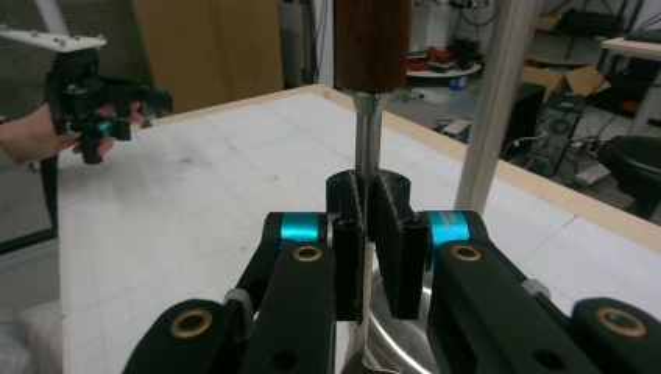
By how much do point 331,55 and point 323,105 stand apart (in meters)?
1.039

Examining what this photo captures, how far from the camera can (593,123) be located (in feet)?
7.899

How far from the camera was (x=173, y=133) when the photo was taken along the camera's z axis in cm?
62.9

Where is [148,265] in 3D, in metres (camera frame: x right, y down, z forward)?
(-0.185, 0.081, 0.344)

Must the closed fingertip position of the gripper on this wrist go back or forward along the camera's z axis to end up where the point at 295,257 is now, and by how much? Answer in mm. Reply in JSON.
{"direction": "back", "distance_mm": 45}

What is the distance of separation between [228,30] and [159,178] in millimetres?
1708

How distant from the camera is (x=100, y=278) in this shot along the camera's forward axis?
0.332m

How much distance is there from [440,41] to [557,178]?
197.4 cm

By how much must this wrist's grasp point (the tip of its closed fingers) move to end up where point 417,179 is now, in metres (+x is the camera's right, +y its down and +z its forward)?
(0.109, -0.015, 0.350)

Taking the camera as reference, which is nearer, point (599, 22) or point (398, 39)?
point (398, 39)

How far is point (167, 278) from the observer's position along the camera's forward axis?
1.081 ft

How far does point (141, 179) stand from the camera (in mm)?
487

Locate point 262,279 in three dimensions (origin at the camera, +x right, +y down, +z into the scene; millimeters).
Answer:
(-15, 21, 74)

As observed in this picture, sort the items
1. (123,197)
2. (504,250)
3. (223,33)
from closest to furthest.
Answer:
(504,250), (123,197), (223,33)

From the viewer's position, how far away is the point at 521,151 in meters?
1.785

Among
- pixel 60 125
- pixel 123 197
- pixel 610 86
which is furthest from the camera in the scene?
pixel 610 86

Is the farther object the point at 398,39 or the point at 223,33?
the point at 223,33

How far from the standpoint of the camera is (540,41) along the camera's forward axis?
10.062ft

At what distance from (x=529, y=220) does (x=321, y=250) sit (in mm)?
385

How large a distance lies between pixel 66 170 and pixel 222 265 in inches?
14.19

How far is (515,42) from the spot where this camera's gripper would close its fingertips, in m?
0.118

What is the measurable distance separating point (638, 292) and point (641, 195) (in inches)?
37.24

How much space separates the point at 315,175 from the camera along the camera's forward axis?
485 millimetres

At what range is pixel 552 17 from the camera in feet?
9.282

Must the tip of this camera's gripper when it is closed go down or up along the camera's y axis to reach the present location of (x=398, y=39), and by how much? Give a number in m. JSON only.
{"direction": "up", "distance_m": 0.043}

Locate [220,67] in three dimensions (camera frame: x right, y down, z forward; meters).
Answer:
(-0.646, -0.701, 1.993)

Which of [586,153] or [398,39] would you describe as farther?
[586,153]
